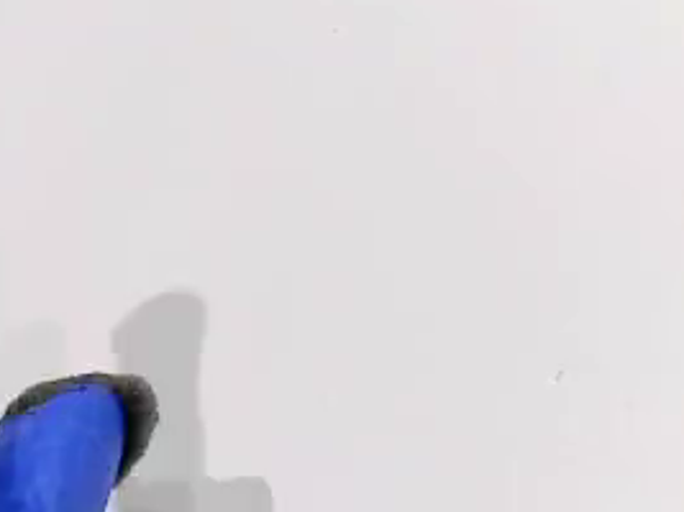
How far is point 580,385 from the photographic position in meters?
0.13

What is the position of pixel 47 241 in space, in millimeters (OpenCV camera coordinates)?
(-52, -3, 199)

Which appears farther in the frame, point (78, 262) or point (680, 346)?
point (78, 262)

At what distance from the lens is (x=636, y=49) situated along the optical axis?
0.14m

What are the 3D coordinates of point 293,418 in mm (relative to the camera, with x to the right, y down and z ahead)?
(-7, 22, 157)

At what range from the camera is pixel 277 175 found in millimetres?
169

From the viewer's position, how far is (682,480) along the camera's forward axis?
12.2 cm

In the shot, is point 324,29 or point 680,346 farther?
point 324,29

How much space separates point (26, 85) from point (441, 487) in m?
0.12

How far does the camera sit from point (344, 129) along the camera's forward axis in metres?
0.16

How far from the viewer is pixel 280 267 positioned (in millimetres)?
164

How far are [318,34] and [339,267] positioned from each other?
0.04 meters

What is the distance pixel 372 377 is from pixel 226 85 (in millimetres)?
56

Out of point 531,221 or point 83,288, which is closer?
point 531,221

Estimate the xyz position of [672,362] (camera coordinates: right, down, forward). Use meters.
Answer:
(0.034, 0.011, 0.126)

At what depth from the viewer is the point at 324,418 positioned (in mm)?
154

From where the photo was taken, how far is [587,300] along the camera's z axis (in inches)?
5.26

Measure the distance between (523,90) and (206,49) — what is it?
2.36 inches

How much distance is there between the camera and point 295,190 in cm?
16.6

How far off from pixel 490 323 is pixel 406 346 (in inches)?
0.48
